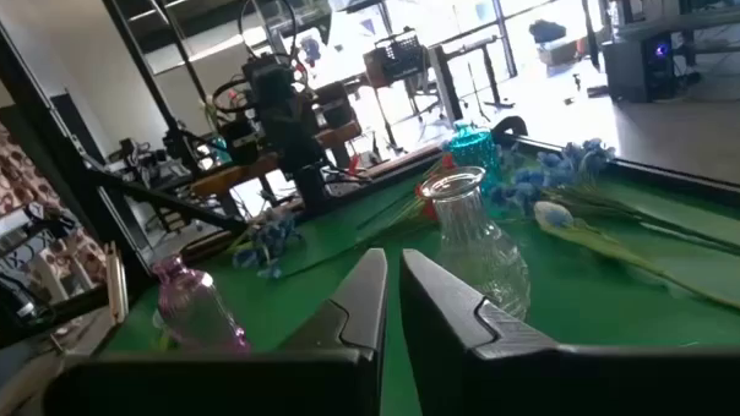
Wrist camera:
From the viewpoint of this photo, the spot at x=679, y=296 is 29.4 centimeters away.
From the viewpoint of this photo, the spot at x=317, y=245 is 62.6 centimeters away.
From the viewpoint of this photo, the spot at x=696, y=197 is 40.0 centimeters away.
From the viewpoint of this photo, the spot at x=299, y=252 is 62.6 centimeters away.
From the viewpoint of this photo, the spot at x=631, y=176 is 48.1 centimeters away.
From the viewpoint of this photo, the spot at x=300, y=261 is 59.3 centimeters away.
